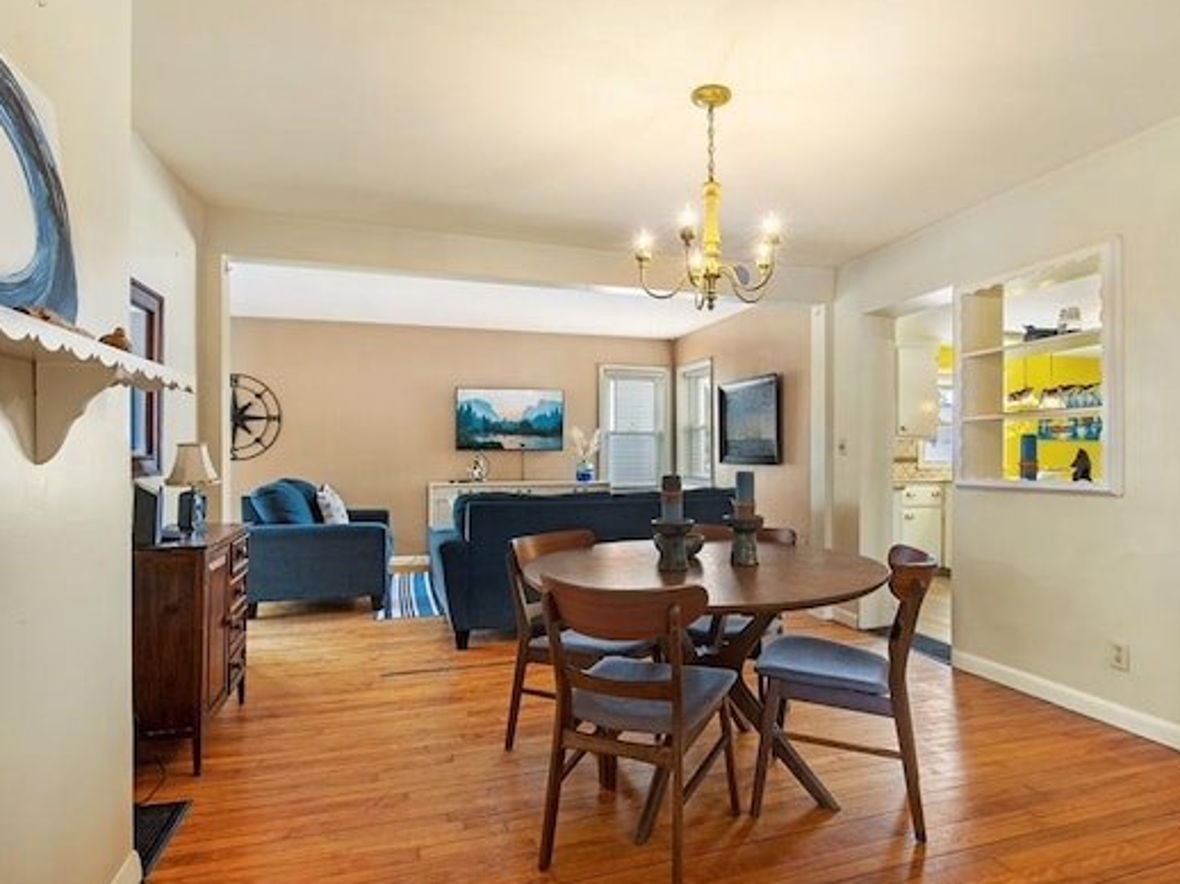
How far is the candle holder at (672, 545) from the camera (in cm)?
243.8
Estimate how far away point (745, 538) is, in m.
2.57
